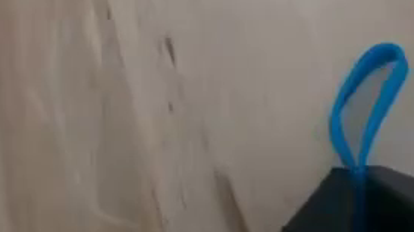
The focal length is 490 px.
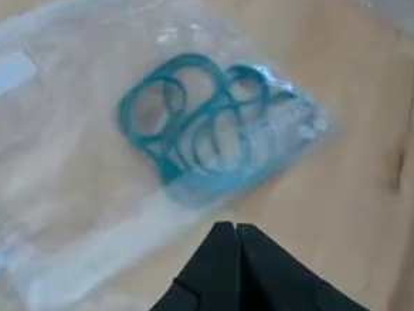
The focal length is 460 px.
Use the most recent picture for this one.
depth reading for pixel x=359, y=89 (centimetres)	24.7
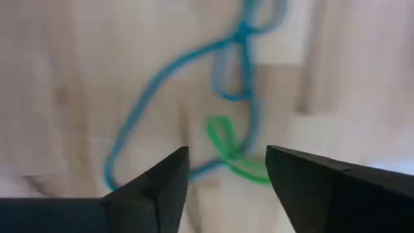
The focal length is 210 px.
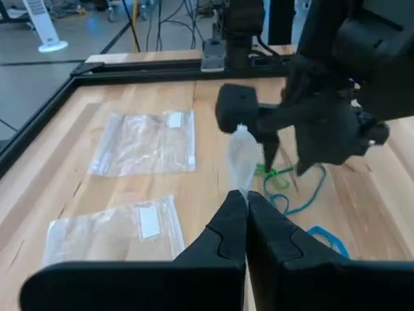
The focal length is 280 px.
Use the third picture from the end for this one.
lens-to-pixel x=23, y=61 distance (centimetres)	23.2
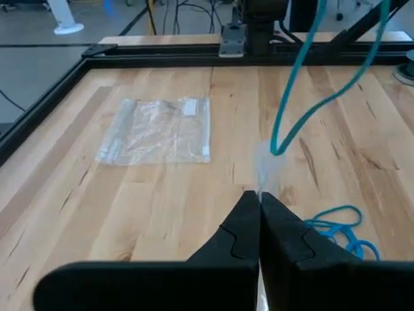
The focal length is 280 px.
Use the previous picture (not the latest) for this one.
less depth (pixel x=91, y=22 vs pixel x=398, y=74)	pixel x=398, y=74
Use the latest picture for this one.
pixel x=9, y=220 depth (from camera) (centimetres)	34.2
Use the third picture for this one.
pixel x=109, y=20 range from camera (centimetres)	9.7
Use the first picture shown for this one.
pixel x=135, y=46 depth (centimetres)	9.1
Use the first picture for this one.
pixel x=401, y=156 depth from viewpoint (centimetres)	8.4
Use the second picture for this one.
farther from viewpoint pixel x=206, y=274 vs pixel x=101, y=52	pixel x=101, y=52
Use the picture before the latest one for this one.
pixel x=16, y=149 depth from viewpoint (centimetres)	46.8
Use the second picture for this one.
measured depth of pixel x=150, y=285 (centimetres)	17.4
